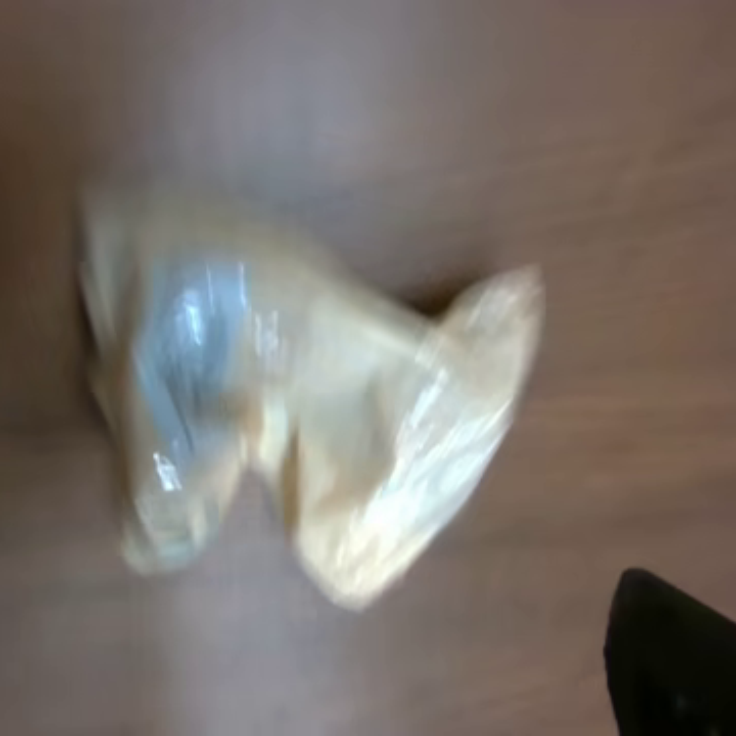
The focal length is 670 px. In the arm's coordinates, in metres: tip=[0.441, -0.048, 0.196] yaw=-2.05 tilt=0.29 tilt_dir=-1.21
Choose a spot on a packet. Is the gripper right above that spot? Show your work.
Packet: at (285, 420)
Spot straight below the gripper: (199, 360)
Offset right in the picture ≈ 0.032 m
Offset up in the picture ≈ -0.025 m
Picture right, in the arm's axes = (cos(yaw), sin(yaw)) = (cos(-2.05), sin(-2.05)) = (-0.461, -0.887)
Picture up, in the arm's axes = (-sin(yaw), cos(yaw)) = (0.887, -0.461)
Move = offset right × picture right + offset up × picture up = 0.032 × (-0.461, -0.887) + (-0.025) × (0.887, -0.461) = (-0.037, -0.017) m
Goal = tip + move = (0.441, -0.048) + (-0.037, -0.017) = (0.404, -0.065) m
Distance to move = √((-0.037)² + (-0.017)²) = 0.041 m
Lined up (within 0.02 m)? 0.041 ≥ 0.02, so no
